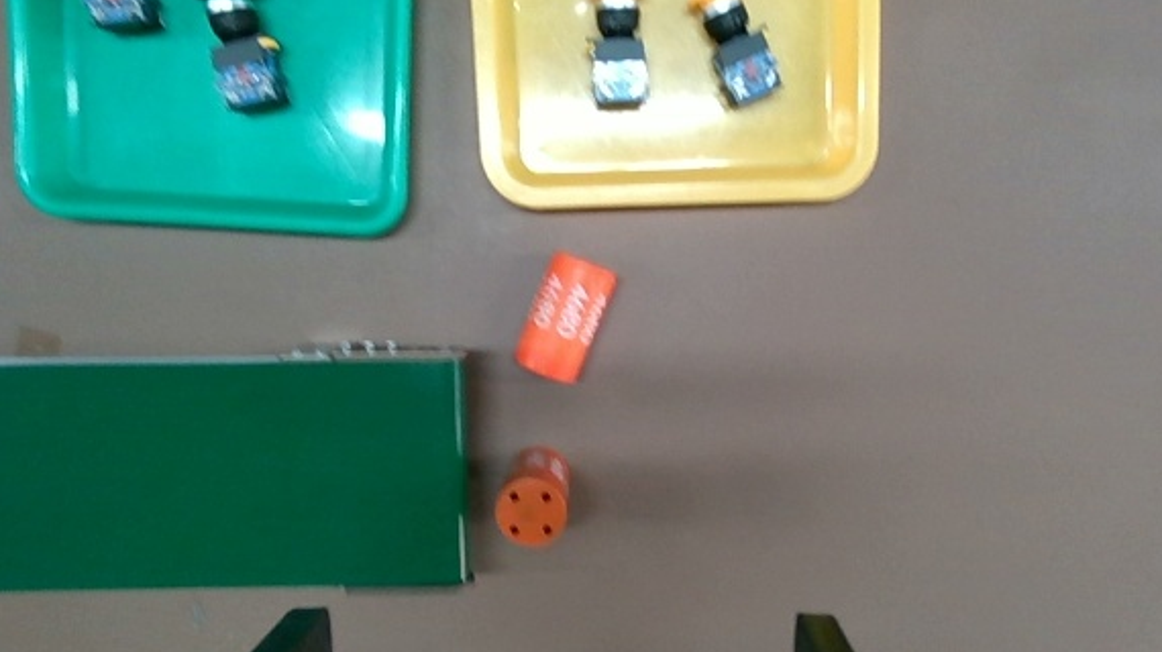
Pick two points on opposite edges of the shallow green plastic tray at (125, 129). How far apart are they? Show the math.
Actual span ≈ 25.3 cm
Edge pixels: (11, 44), (408, 44)
Span in pixels = 408 - 11 = 397 px
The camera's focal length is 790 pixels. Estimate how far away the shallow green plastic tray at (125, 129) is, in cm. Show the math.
Distance = focal length * actual span / span in pixels = 790 * 25.3 / 397 = 50.3 cm
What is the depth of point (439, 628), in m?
0.59
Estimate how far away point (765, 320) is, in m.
0.57
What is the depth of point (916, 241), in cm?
56.3
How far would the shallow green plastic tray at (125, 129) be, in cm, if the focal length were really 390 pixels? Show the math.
Distance = focal length * actual span / span in pixels = 390 * 25.3 / 397 = 24.9 cm
